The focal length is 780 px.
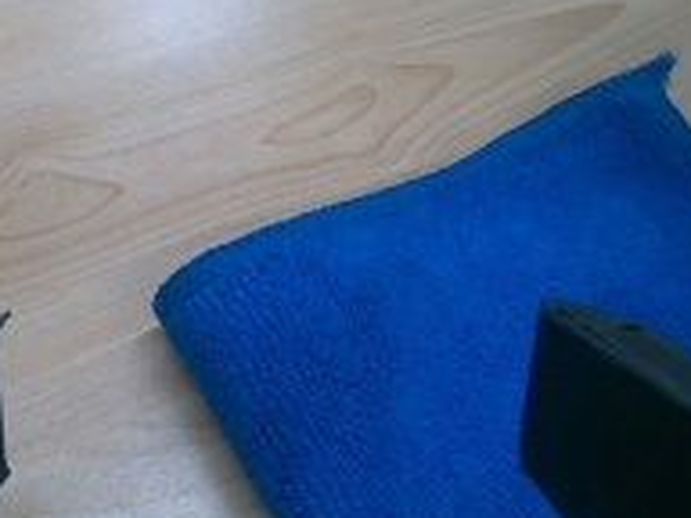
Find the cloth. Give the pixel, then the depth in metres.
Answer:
[498, 343], 0.170 metres

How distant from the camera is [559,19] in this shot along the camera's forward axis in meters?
0.249

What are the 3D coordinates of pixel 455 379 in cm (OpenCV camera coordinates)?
(2.1, 2.4, 16.0)

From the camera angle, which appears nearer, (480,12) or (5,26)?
(5,26)

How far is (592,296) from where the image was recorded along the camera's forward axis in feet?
0.610

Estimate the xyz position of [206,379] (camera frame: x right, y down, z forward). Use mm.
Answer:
(-25, 22, 137)

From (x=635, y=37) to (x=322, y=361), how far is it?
163mm

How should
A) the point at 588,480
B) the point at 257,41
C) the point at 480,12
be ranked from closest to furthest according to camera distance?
the point at 588,480
the point at 257,41
the point at 480,12

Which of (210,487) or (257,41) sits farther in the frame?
(257,41)

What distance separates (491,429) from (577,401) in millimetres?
64

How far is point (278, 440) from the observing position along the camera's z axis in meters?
0.135

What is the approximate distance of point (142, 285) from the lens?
15.6 cm

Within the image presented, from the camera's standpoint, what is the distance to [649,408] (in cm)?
8.5

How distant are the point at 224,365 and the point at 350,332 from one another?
0.083ft

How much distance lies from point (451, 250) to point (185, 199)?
0.059 metres

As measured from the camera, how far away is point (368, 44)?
218 millimetres

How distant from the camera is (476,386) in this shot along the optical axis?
0.162 meters

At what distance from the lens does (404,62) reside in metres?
0.218
